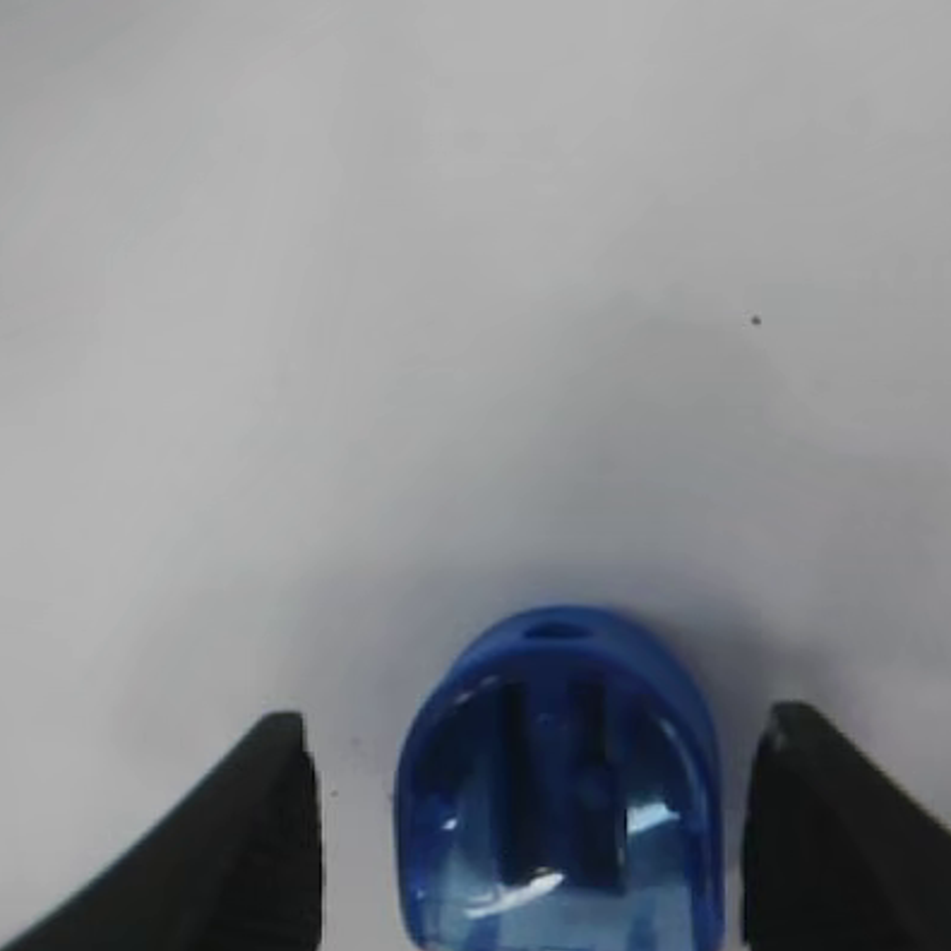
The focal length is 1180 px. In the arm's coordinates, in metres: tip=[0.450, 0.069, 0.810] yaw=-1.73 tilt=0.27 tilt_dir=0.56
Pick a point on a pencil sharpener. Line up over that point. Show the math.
Pencil sharpener: at (560, 796)
Going straight down, the gripper lands at: (536, 711)
Error right in the image ≈ 0.004 m
Error up in the image ≈ -0.011 m
Image right, in the arm's axes = (cos(yaw), sin(yaw)) = (cos(-1.73), sin(-1.73)) = (-0.159, -0.987)
Image up, in the arm's axes = (-sin(yaw), cos(yaw)) = (0.987, -0.159)
Move = error right * image right + error up * image up = 0.004 * (-0.159, -0.987) + (-0.011) * (0.987, -0.159) = (-0.011, -0.002) m
New position = tip + move = (0.450, 0.069) + (-0.011, -0.002) = (0.439, 0.067) m
Length of the move = sqrt((-0.011)^2 + (-0.002)^2) = 0.011 m
Lined up before moving (within 0.02 m)? 0.011 < 0.02, so yes
